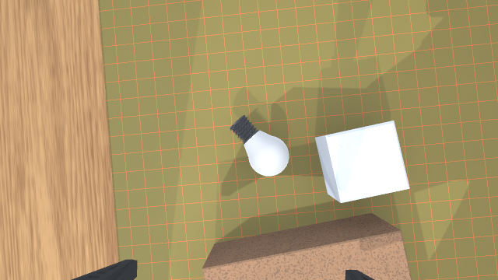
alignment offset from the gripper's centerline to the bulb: Right by 1.0 centimeters; up by 5.7 centimeters.
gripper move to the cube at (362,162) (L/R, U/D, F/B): Right by 6.6 centimeters; up by 4.9 centimeters; forward by 3.3 centimeters.
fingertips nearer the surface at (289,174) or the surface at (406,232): The surface at (289,174).
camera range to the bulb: 19.5 centimeters.
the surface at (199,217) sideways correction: Left by 3.3 centimeters.
